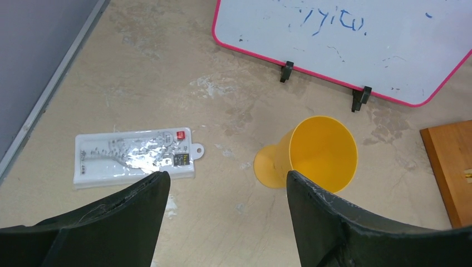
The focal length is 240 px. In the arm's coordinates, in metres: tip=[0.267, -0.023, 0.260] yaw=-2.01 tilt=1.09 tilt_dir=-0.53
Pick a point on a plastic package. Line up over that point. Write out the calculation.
Plastic package: pixel (118, 157)
Where the gripper would land: (206, 189)
Error right in the picture: about -0.137 m
Error up in the picture: about 0.047 m
Picture right, in the arm's axes = (cos(yaw), sin(yaw)) = (cos(-2.01), sin(-2.01)) = (-0.425, -0.905)
Picture up, in the arm's axes = (-sin(yaw), cos(yaw)) = (0.905, -0.425)
Move = error right * picture right + error up * picture up = -0.137 * (-0.425, -0.905) + 0.047 * (0.905, -0.425) = (0.101, 0.104) m
New position = tip + move = (0.267, -0.023) + (0.101, 0.104) = (0.368, 0.081) m
Length of the move = sqrt(0.101^2 + 0.104^2) = 0.145 m
Lined up already (within 0.02 m)? 0.145 >= 0.02, so no
